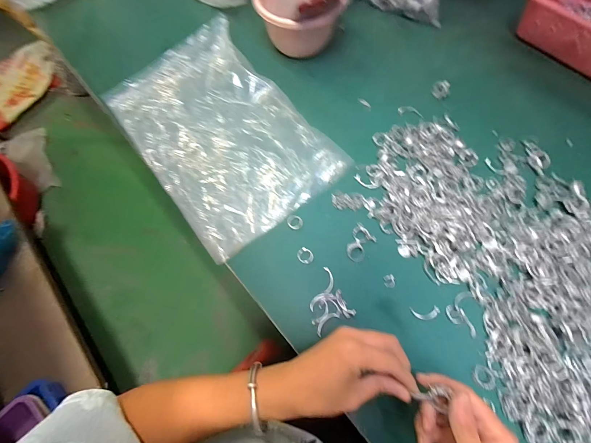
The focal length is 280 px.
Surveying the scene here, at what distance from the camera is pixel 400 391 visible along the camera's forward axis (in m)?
0.240

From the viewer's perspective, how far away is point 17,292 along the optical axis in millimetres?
900

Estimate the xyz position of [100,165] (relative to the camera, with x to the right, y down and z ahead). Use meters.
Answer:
(-0.875, -0.249, 1.236)

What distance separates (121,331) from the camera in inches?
40.60

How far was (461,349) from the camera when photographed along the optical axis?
0.341m

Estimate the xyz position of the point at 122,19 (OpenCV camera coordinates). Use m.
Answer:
(-0.365, -0.428, 0.583)

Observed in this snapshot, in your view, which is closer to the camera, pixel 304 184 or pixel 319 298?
pixel 319 298

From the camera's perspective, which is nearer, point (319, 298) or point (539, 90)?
point (319, 298)

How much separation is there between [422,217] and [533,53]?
0.395 metres

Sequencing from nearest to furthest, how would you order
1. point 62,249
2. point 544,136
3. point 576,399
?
1. point 576,399
2. point 544,136
3. point 62,249

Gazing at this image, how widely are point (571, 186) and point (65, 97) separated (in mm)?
1808

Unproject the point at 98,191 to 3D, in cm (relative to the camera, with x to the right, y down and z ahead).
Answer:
(-85.6, -13.0, 119.6)

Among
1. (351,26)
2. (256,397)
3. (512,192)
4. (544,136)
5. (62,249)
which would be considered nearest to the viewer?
(256,397)

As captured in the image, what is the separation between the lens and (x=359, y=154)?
433mm

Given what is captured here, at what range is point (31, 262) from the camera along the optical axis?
88.2 cm

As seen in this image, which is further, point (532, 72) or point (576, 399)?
point (532, 72)

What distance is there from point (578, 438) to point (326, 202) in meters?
0.385

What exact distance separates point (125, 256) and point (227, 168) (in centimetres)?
96.7

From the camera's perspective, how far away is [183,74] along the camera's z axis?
0.479m

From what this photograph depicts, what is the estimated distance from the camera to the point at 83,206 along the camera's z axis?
118.7cm

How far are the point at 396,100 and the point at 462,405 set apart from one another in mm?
430

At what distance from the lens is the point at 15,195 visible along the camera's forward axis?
3.355ft

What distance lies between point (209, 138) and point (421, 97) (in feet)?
1.197
